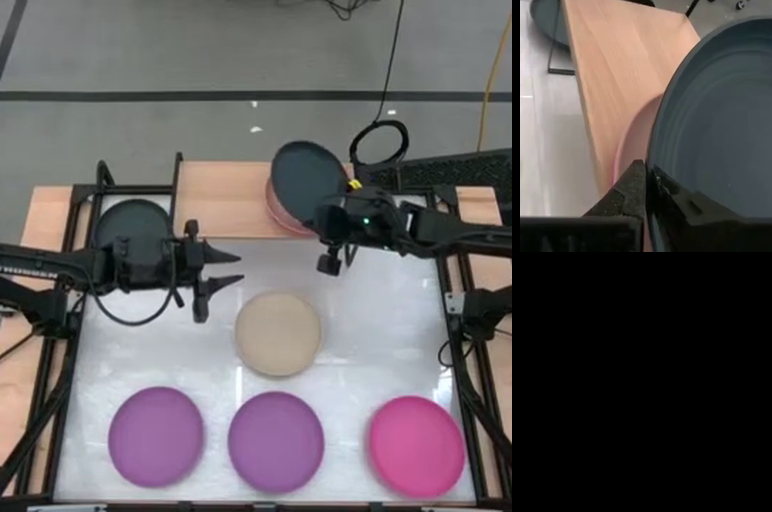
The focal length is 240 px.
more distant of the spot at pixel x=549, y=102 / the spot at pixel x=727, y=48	The spot at pixel x=549, y=102.
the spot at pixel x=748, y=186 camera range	14 centimetres.
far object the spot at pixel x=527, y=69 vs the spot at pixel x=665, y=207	The spot at pixel x=527, y=69.
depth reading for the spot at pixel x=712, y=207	7 centimetres.
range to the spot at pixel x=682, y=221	6 centimetres.
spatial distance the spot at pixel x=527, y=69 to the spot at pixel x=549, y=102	7 centimetres.
